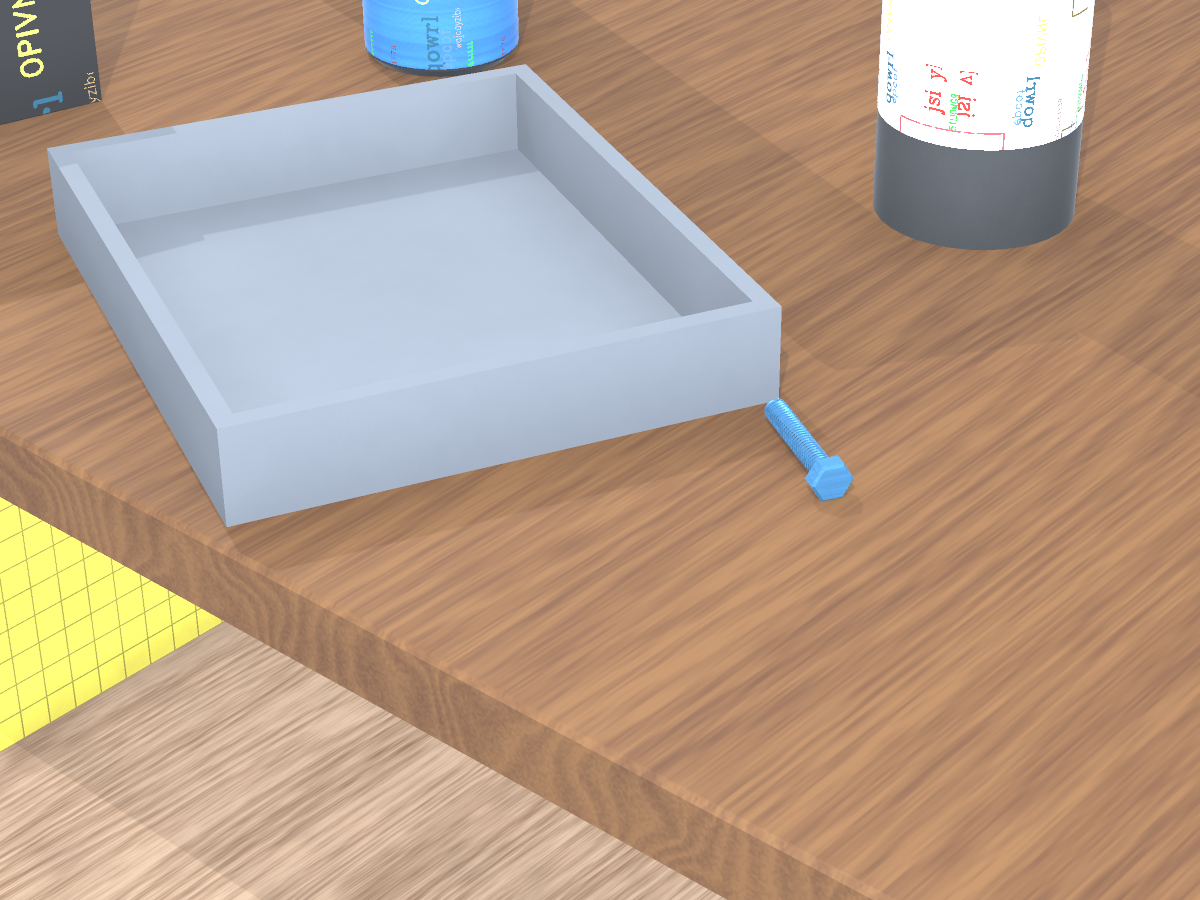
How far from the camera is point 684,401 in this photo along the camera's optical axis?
0.846m

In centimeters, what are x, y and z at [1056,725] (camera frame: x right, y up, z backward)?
(12.4, -7.5, -70.8)

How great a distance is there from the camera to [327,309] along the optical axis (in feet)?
2.993

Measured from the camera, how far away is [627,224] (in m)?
0.934

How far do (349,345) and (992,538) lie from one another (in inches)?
9.33

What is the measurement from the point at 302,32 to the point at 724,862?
56.5 cm

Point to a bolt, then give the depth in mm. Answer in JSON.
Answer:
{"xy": [818, 465], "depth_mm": 803}

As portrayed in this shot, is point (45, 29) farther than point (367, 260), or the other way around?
point (45, 29)

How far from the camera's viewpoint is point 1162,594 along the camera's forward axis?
762mm

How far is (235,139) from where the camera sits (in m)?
0.975

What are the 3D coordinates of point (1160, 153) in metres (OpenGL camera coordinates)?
(0.221, 0.117, -1.024)

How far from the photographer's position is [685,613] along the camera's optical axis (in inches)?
29.75

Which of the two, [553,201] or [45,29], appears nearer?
[553,201]

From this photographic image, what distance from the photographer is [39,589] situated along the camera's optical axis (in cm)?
182.2

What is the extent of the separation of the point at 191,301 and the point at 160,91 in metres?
0.198

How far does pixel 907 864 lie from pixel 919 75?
1.190ft

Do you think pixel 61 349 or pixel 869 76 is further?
pixel 869 76

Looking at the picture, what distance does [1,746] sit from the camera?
72.67 inches
